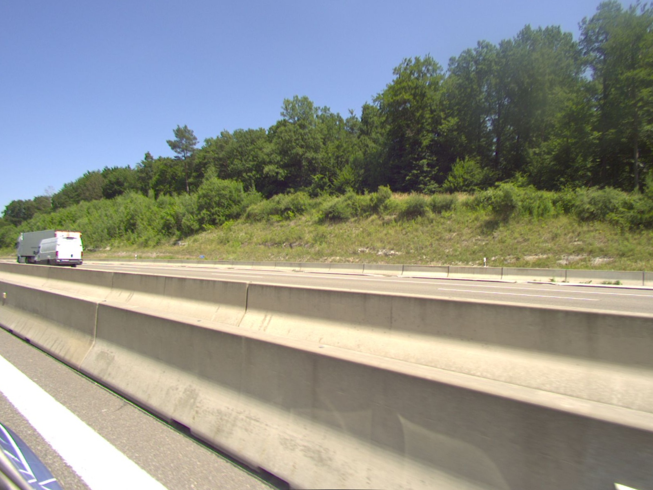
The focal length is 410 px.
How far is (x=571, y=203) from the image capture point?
98.6 feet

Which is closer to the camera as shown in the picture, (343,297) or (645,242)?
(343,297)

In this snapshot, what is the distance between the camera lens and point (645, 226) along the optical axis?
25652 millimetres

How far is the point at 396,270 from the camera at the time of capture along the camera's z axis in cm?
2985

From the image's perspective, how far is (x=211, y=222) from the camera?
66008mm

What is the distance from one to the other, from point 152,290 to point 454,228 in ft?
97.9

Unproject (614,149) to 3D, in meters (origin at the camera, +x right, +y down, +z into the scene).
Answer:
(32.86, -10.63, 45.68)

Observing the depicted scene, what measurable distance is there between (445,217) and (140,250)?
5497 cm

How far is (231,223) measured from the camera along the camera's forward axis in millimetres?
63151

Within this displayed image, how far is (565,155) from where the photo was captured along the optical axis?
133ft

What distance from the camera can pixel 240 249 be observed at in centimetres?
5271

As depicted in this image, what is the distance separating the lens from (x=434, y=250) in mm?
33507

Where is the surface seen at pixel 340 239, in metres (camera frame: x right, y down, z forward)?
(1.54, -0.54, 42.63)

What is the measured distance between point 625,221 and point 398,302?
22.9 m

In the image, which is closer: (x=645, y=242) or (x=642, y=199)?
(x=645, y=242)

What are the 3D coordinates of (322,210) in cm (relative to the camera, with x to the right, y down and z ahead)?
(-47, -397, 4852)

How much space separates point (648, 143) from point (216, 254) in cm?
5013

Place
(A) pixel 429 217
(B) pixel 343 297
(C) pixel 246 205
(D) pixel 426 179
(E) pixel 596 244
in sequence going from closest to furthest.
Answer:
(B) pixel 343 297 → (E) pixel 596 244 → (A) pixel 429 217 → (D) pixel 426 179 → (C) pixel 246 205

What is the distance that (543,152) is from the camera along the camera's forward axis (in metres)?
46.6

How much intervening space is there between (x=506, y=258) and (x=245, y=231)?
37944 millimetres

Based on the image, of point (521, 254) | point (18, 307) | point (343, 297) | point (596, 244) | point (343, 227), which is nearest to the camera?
point (18, 307)

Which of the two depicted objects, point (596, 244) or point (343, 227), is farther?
point (343, 227)

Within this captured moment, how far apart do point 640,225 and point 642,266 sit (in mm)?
6781
